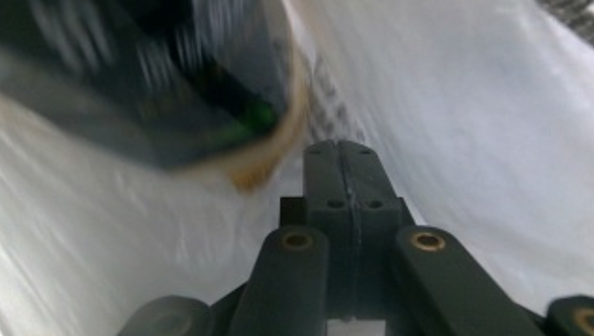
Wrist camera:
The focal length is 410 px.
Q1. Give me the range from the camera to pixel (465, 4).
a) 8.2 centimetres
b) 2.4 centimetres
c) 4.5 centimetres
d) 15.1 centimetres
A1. d) 15.1 centimetres

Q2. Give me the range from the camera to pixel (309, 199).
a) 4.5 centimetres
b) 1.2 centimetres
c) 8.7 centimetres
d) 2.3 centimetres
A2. c) 8.7 centimetres

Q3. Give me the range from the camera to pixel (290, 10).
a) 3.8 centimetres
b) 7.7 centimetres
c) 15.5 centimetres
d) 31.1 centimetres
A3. c) 15.5 centimetres

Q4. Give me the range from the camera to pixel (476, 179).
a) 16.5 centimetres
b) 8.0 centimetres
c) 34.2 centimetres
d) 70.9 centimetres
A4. a) 16.5 centimetres

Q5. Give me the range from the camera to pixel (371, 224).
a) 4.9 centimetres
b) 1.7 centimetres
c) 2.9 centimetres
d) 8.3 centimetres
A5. d) 8.3 centimetres

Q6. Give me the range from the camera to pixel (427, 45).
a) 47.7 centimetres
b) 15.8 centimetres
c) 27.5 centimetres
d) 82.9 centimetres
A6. b) 15.8 centimetres

